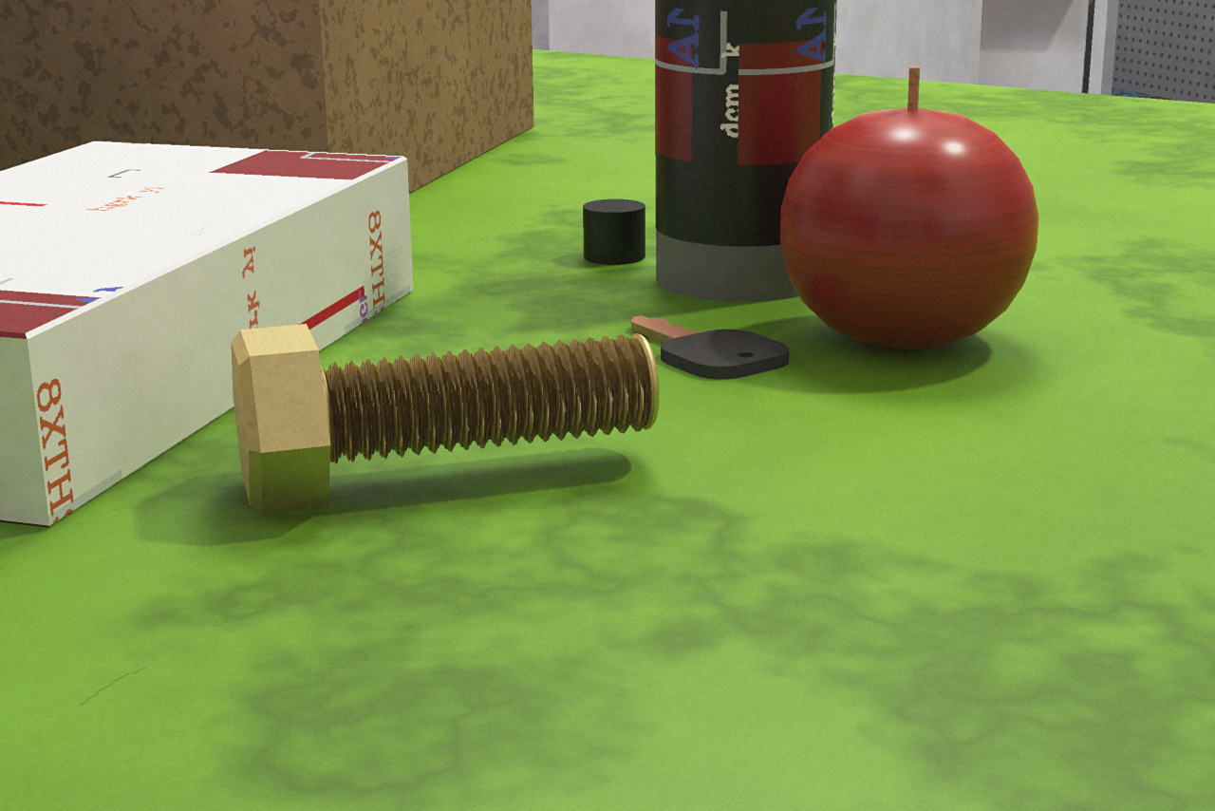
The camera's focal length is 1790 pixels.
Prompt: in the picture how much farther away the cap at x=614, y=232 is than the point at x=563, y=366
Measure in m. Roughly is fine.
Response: Approximately 0.16 meters.

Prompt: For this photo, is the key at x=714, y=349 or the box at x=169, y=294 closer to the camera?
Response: Should be the box.

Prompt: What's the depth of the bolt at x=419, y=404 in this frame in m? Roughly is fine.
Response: Somewhere near 0.34 meters.

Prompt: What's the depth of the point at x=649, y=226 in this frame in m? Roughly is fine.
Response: That's 0.56 meters.

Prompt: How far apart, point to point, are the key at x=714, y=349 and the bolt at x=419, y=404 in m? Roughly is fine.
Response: That's roughly 0.10 meters.

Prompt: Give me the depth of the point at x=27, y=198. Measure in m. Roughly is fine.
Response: Roughly 0.43 meters.

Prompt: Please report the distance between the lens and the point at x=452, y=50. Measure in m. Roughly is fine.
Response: Approximately 0.63 meters.

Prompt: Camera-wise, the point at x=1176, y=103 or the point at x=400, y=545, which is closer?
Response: The point at x=400, y=545 sits closer.

